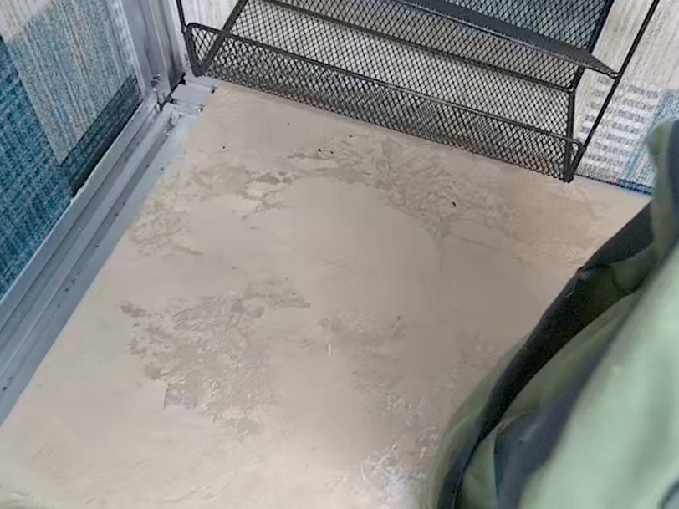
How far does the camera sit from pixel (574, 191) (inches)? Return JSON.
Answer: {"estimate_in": 22.7}
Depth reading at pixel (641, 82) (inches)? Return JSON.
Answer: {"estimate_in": 20.8}
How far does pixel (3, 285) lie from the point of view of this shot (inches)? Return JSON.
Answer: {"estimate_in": 21.5}
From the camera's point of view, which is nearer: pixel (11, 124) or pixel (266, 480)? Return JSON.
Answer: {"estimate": "pixel (266, 480)"}
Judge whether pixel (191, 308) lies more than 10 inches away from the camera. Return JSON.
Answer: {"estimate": true}
